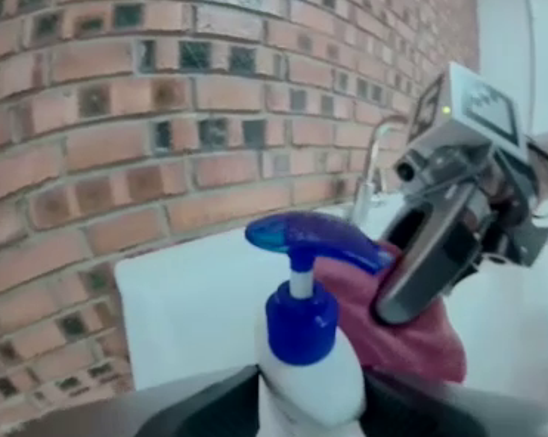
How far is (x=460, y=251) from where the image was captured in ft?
0.340

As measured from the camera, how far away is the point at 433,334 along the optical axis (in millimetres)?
105

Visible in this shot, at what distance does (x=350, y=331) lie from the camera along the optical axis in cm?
12.1

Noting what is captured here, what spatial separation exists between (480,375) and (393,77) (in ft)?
2.404

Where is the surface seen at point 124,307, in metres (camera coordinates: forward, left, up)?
(0.252, 0.198, -0.107)

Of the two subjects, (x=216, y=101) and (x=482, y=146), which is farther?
(x=216, y=101)

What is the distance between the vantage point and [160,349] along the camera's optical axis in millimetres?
202

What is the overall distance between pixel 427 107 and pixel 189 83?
318mm

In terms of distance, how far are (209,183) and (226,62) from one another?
0.199 metres

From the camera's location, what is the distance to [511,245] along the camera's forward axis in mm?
108

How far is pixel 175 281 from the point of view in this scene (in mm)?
315

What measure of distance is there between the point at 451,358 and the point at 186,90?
43.1 cm

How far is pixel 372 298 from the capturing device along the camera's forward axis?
0.405ft

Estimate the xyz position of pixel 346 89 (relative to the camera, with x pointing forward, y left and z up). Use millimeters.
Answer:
(482, -158, 306)

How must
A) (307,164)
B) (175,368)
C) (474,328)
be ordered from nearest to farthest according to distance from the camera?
(175,368)
(474,328)
(307,164)

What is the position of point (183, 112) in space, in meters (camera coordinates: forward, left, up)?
(0.326, 0.136, 0.161)

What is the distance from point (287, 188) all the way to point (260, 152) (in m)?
0.093

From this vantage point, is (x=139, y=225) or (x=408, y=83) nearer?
(x=139, y=225)

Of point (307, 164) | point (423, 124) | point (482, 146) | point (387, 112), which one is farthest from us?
point (387, 112)

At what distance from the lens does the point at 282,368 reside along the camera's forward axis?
0.074 m

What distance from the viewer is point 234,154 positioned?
0.387 meters

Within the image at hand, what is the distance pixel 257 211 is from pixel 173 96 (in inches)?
9.55
